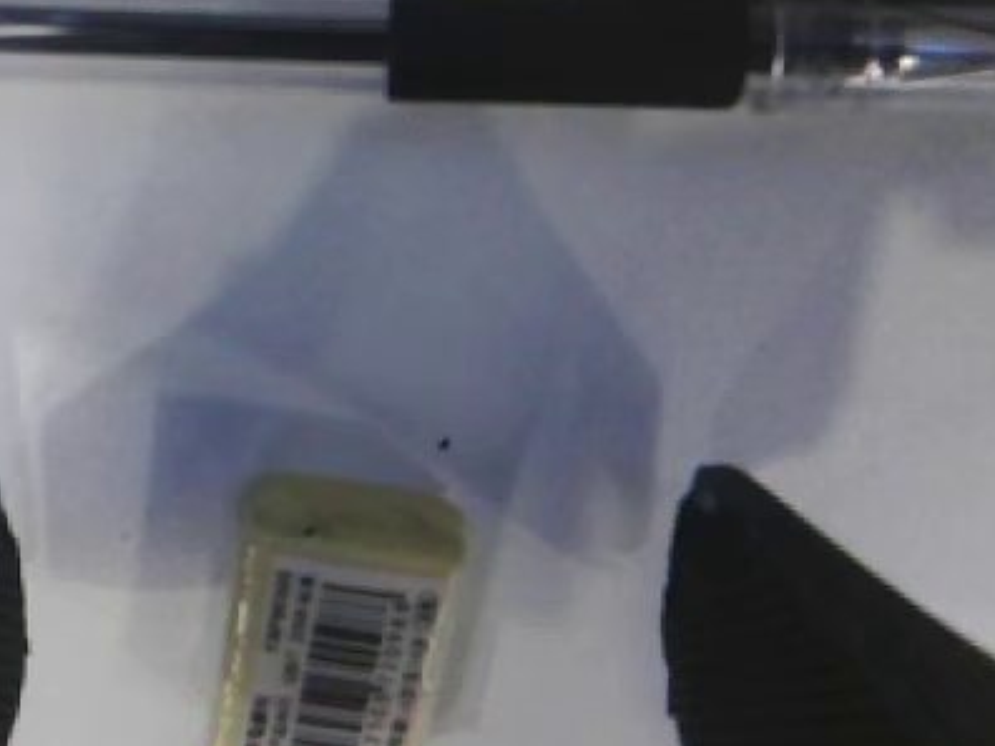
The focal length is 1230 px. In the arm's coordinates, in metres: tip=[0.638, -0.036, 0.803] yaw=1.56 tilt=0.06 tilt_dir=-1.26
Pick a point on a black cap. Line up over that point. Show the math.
Black cap: pixel (571, 41)
Going straight down, the gripper lands at: (335, 506)
Offset right in the picture ≈ 0.019 m
Offset up in the picture ≈ 0.046 m
Picture right, in the arm's axes = (cos(yaw), sin(yaw)) = (cos(1.56), sin(1.56)) = (0.011, 1.000)
Picture up, in the arm's axes = (-sin(yaw), cos(yaw)) = (-1.000, 0.011)
Move = offset right × picture right + offset up × picture up = 0.019 × (0.011, 1.000) + 0.046 × (-1.000, 0.011) = (-0.046, 0.020) m
Goal = tip + move = (0.638, -0.036) + (-0.046, 0.020) = (0.592, -0.016) m
Distance to move = √((-0.046)² + 0.020²) = 0.050 m
Lined up to begin with (within 0.02 m)? 0.050 ≥ 0.02, so no
